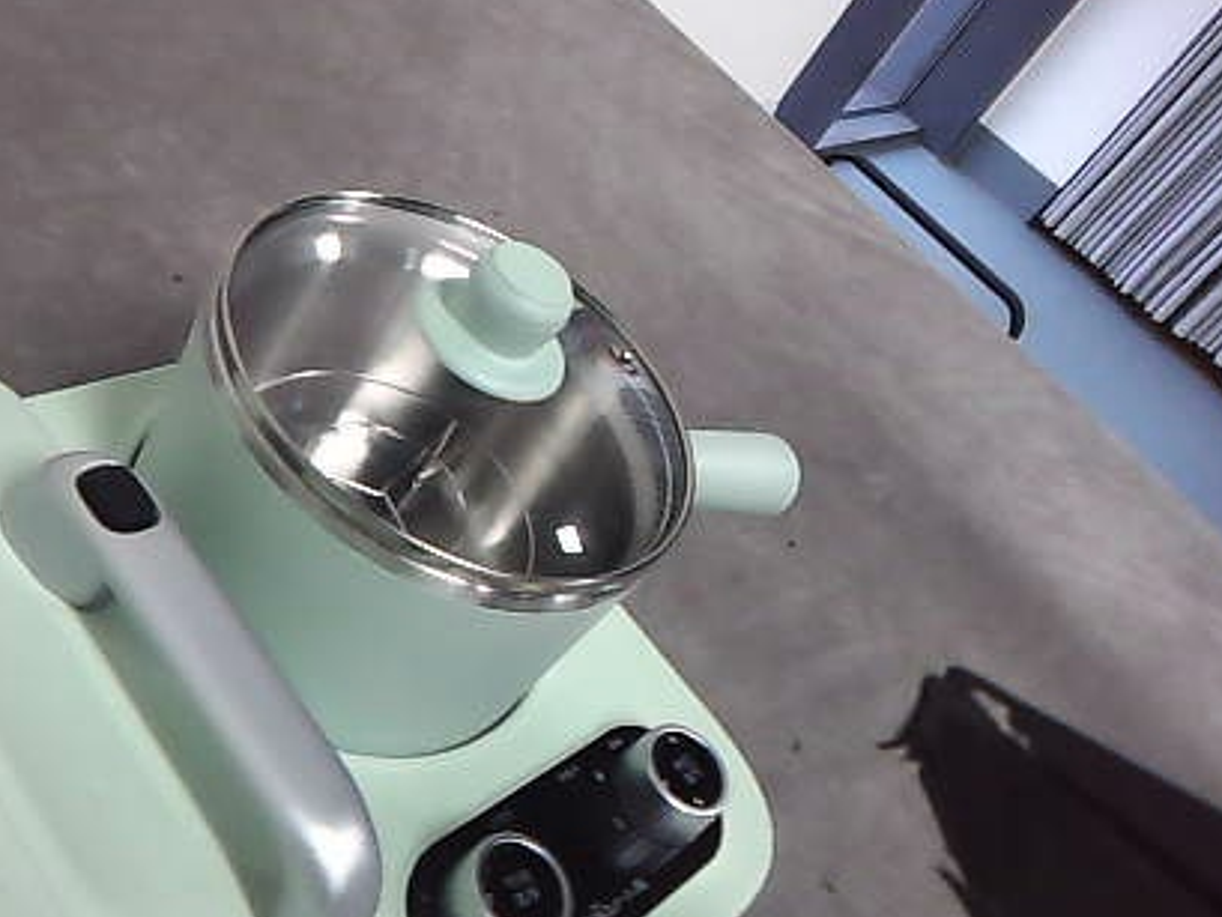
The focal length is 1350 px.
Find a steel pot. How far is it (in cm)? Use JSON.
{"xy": [354, 524], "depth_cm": 35.0}
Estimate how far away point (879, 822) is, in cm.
56.6
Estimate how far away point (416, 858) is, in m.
0.388
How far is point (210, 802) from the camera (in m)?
0.325
